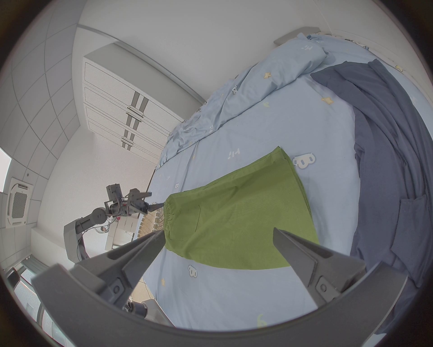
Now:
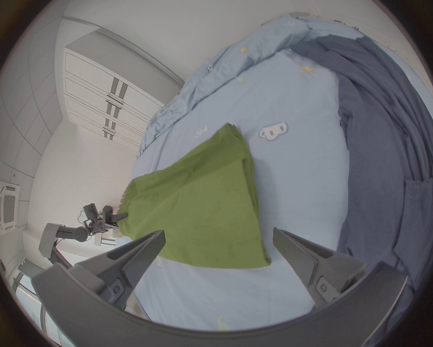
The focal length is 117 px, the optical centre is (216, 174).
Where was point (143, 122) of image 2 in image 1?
[162, 135]
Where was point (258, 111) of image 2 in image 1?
[289, 140]
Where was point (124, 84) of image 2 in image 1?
[144, 98]
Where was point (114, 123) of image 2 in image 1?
[132, 134]
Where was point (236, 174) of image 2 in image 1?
[280, 198]
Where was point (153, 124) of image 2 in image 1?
[175, 139]
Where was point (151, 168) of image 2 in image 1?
[177, 183]
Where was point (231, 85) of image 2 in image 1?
[257, 109]
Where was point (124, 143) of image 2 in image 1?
[142, 154]
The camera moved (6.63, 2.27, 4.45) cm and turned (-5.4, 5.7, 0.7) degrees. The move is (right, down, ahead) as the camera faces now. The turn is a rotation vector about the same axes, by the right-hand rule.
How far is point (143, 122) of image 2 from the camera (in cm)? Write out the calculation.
In image 1: (162, 135)
Lens distortion: too large to triangulate
Depth: about 137.0 cm
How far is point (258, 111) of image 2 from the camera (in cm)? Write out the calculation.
In image 1: (289, 140)
Lens distortion: too large to triangulate
Depth: about 22.5 cm
